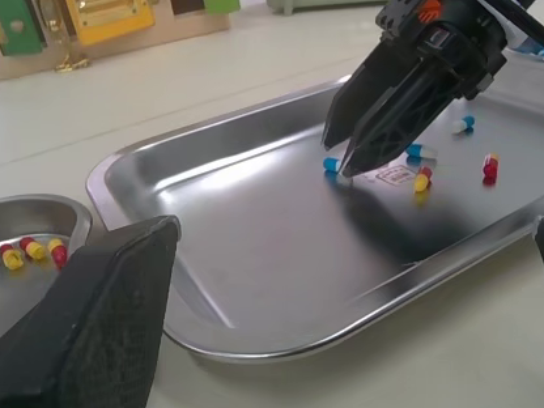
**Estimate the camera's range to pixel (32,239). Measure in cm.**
The depth is 26.8 centimeters.

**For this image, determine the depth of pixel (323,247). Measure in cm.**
About 23.4 centimeters from the camera.

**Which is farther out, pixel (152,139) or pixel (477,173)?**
Pixel (152,139) is further away.

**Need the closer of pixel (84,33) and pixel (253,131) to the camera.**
Pixel (253,131) is closer to the camera.

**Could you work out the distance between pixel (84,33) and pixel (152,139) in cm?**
approx 32.7 centimeters

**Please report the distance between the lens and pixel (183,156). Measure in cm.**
Maybe 31.9 centimeters.

